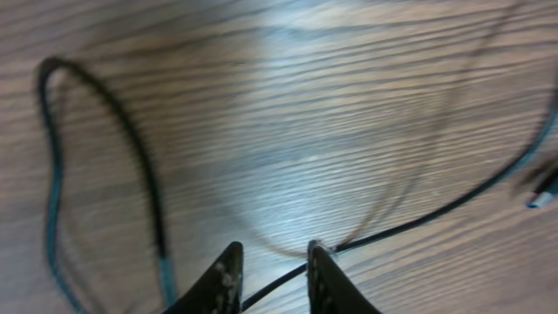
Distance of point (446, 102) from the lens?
0.175m.
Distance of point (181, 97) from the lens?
0.151m.
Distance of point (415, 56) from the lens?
0.161m.
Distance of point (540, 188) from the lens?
0.215m.
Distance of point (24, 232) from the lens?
0.167m.
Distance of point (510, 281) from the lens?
0.256m.
